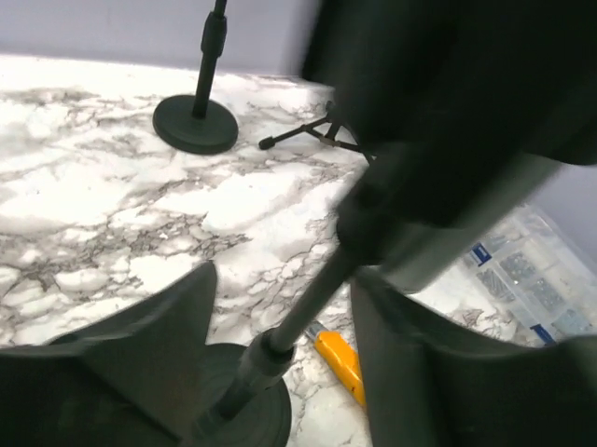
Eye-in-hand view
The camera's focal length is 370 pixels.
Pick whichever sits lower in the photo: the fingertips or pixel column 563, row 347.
Pixel column 563, row 347

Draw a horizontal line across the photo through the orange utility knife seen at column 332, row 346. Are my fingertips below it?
No

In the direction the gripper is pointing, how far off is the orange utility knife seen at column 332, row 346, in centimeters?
5.3 cm

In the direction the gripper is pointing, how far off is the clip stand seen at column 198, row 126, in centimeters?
31.9 cm

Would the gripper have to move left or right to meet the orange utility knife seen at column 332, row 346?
Right

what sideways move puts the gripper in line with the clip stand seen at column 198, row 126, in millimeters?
Left by 125 mm

